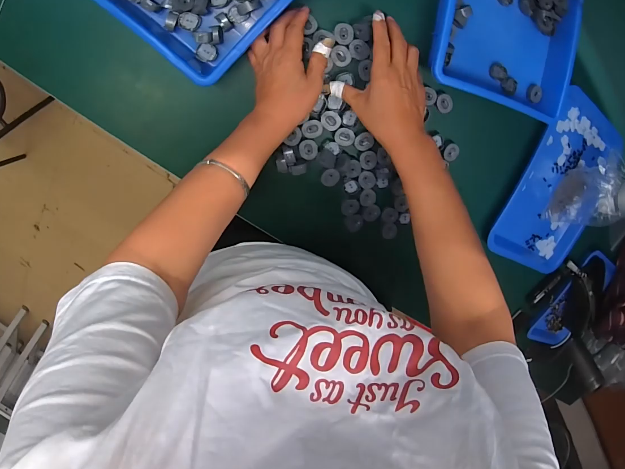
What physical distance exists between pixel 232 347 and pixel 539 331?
3.041ft

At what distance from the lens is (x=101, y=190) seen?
4.102 feet

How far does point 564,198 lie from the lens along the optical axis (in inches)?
22.44

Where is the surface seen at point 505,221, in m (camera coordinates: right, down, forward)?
(0.355, -0.014, 0.571)

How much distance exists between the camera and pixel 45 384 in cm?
16.5

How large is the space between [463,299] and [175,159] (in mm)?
422

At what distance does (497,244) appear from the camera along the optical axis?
1.917ft

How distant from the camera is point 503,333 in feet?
1.05

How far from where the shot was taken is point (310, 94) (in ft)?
1.20

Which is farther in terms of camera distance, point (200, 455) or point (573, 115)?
point (573, 115)

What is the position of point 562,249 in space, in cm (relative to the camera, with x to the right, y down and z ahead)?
(55.8, 5.0, 63.0)

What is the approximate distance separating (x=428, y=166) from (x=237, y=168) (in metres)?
0.20

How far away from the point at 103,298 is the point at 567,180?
0.76 metres

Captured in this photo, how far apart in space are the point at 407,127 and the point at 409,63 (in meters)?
0.08

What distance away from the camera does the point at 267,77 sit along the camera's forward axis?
0.37 m

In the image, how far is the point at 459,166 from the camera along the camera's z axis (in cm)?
51.5

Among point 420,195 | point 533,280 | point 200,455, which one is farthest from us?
point 533,280

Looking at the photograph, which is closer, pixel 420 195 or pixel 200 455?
pixel 200 455

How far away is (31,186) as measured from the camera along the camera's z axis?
1.25 metres

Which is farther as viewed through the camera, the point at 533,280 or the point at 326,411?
the point at 533,280

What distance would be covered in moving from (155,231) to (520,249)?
65.3 cm

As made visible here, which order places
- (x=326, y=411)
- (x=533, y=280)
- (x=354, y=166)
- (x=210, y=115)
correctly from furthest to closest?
(x=533, y=280), (x=354, y=166), (x=210, y=115), (x=326, y=411)

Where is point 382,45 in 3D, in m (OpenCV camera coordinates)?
(0.088, -0.213, 0.355)
